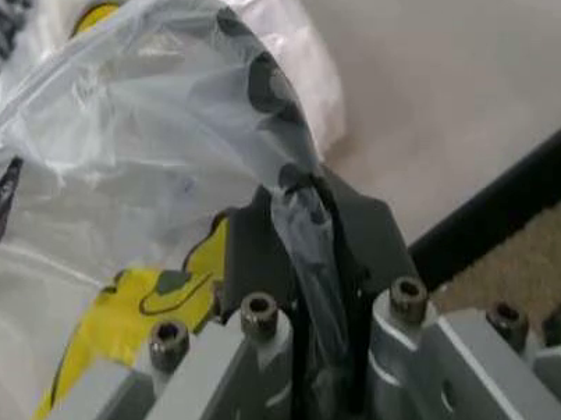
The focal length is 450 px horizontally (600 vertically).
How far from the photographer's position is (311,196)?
4.56 inches

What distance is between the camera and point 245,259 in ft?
0.342

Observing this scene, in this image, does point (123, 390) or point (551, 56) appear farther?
point (551, 56)

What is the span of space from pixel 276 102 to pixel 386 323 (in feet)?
0.200

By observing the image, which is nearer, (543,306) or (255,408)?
(255,408)

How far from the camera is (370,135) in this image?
1.434 ft

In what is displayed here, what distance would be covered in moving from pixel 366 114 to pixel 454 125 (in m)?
0.080

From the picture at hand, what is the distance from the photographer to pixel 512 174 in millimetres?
441

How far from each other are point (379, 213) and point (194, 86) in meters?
0.068

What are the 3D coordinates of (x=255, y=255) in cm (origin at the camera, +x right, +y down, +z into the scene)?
(-0.6, 0.8, 10.6)

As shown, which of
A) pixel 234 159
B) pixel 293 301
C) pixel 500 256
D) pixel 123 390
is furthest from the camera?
pixel 500 256

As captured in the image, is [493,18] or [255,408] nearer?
[255,408]

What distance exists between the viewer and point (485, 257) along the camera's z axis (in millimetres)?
474

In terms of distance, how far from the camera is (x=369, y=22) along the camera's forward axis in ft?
1.288

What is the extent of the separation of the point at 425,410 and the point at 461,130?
1.238ft

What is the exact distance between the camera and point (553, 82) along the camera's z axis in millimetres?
405

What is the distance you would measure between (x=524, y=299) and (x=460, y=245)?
0.238 feet

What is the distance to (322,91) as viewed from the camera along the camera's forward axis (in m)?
0.332

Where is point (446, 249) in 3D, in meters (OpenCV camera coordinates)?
(0.169, 0.030, 0.480)

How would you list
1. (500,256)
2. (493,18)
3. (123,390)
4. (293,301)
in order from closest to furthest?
(123,390)
(293,301)
(493,18)
(500,256)

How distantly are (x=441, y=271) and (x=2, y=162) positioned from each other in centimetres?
42.7

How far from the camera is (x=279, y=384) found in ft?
0.289

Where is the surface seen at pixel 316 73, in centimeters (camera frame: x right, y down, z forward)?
(2.6, -7.5, 33.1)
